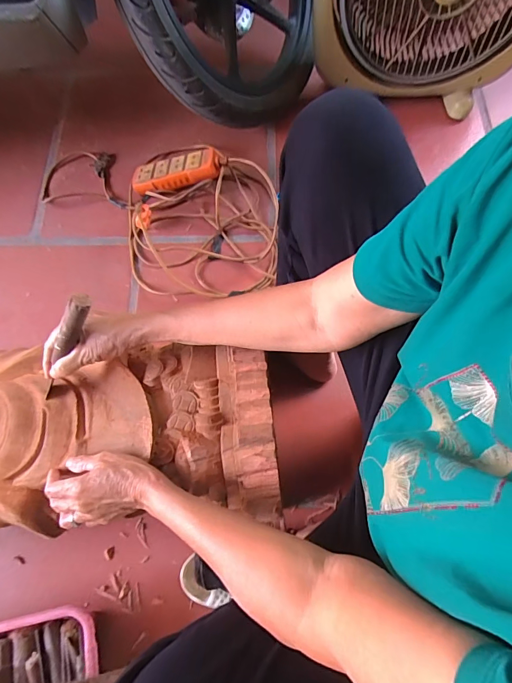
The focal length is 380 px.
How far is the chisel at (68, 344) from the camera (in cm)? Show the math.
Endpoints: (82, 295), (47, 399)
Physical size ≈ 13.2 cm
Size in pixels = √((82 − 47)² + (399 − 295)²) = 110 px
Depth = focal length × physical size ÷ size in pixels = 380 × 13.2 ÷ 110 = 45.6 cm
